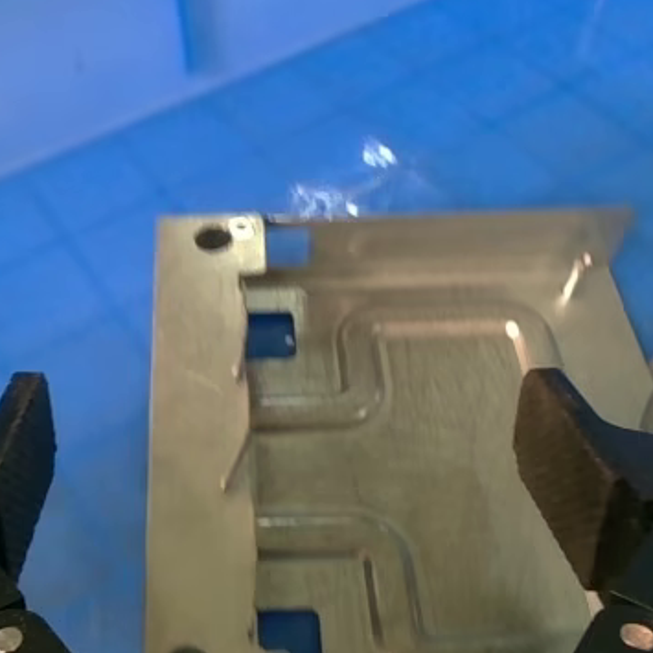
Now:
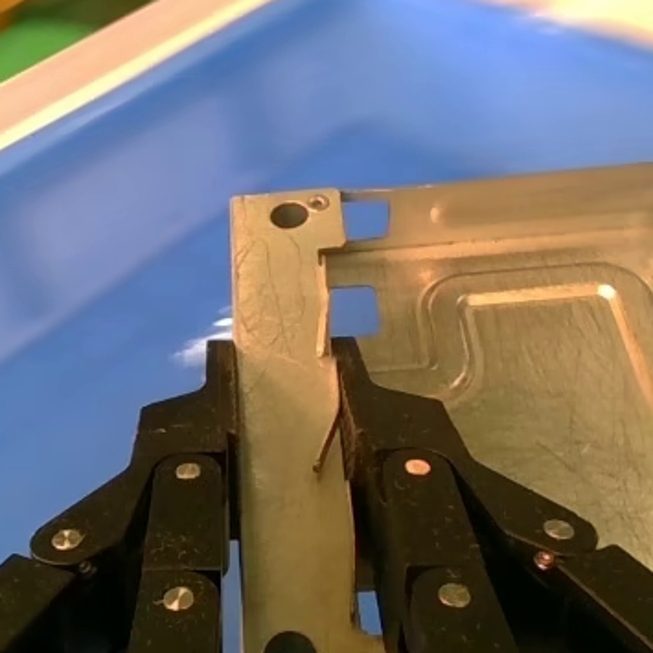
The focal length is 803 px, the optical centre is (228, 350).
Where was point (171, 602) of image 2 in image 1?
on the gripper
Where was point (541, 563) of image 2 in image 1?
on the gripper
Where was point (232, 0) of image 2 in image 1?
out of view
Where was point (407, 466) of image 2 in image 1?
on the gripper
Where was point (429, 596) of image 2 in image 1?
on the gripper
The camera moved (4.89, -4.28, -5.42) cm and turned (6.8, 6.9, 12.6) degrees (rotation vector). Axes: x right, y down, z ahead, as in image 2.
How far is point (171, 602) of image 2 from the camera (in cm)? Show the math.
In image 1: it moves with the camera, so can't triangulate
Depth ≈ 9.5 cm
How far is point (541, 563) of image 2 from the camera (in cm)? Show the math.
In image 1: it moves with the camera, so can't triangulate
Depth ≈ 10.0 cm
